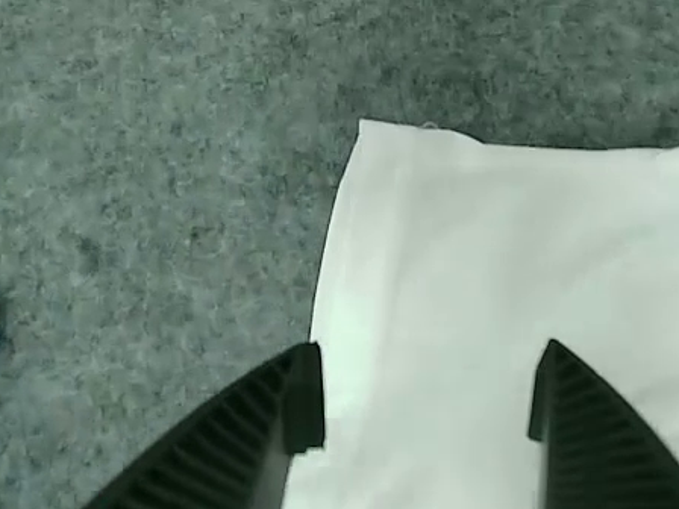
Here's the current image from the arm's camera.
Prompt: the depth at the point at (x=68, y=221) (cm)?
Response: ~22.6 cm

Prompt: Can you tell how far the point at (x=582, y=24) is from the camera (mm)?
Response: ~215 mm

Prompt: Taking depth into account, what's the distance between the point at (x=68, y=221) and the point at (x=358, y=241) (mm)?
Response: ~95 mm

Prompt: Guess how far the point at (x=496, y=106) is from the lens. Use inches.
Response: ~8.5 in

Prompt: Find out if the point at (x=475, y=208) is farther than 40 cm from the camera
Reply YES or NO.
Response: NO

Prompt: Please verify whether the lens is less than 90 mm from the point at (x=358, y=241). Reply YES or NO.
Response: NO

